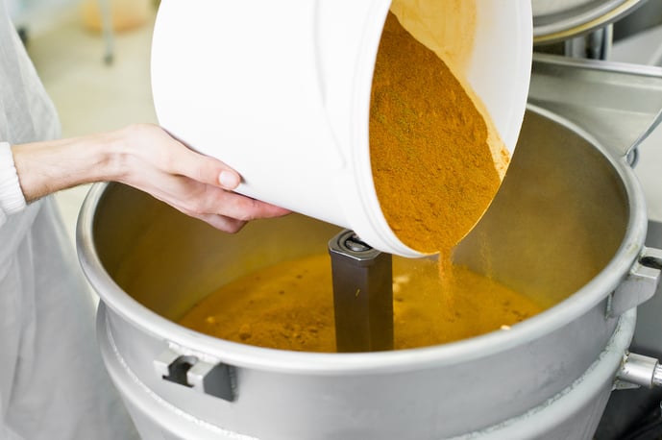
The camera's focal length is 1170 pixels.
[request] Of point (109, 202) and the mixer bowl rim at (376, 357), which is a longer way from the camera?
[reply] point (109, 202)
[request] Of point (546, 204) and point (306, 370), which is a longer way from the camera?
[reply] point (546, 204)
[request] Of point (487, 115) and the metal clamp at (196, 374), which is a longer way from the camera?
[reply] point (487, 115)
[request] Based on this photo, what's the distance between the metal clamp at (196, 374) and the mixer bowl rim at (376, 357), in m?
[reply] 0.18
